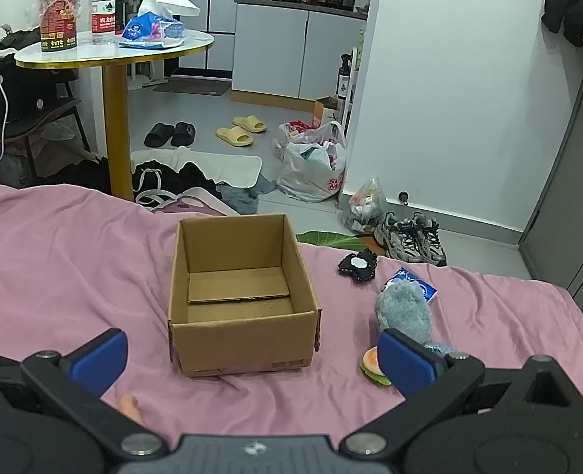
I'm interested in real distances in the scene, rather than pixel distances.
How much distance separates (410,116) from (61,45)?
4.023 feet

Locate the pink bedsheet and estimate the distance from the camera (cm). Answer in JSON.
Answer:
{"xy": [2, 268], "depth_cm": 48.5}

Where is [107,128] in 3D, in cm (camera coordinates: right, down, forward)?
(-54.6, -33.1, 102.3)

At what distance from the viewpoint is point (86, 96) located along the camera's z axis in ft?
4.696

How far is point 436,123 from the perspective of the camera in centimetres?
139.6

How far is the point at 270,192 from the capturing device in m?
1.672

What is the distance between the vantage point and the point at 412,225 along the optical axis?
54.62 inches

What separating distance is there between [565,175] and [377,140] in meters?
0.846

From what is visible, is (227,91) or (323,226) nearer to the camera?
(323,226)

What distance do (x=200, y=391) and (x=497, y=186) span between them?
1.547 meters

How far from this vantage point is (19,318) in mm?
425

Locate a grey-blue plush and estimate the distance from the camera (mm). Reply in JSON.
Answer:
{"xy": [406, 309], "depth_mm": 455}

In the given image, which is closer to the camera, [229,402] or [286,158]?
[229,402]

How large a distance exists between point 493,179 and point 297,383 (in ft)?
4.703

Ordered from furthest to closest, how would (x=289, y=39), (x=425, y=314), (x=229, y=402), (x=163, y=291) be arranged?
(x=289, y=39), (x=163, y=291), (x=425, y=314), (x=229, y=402)

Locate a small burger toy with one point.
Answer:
(374, 363)

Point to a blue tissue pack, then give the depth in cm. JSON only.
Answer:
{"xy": [416, 284], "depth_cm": 47.3}

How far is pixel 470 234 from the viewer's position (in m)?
1.629

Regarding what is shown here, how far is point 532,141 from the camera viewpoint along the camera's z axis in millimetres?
1354

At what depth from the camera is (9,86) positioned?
976 mm

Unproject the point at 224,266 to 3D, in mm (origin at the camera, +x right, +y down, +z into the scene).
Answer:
(-101, 44, 568)

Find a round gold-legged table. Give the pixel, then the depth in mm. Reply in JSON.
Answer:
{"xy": [115, 51], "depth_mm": 737}
